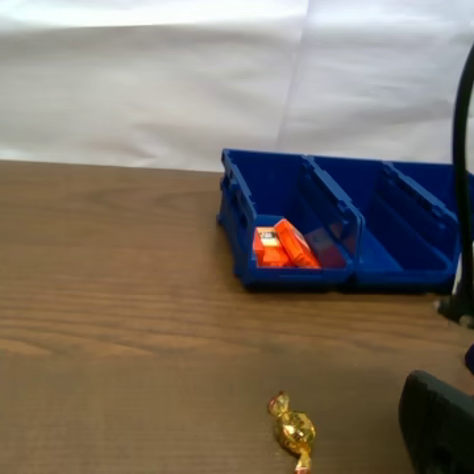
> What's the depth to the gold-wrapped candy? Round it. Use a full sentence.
Relative to the camera, the gold-wrapped candy sits at a depth of 0.27m.
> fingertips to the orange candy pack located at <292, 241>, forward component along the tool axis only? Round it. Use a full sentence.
The along-axis distance from the fingertips to the orange candy pack located at <292, 241> works out to 0.31m.
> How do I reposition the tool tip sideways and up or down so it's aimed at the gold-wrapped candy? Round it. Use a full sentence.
The planar move that aligns the end effector with the gold-wrapped candy is 0.06m right and 0.15m down.
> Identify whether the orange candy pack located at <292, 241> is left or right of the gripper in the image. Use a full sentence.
To reach the orange candy pack located at <292, 241>, the hand has to go right.
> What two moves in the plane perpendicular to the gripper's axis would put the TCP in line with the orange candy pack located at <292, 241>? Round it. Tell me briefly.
It's 0.09m right and 0.12m down in the gripper's frame.
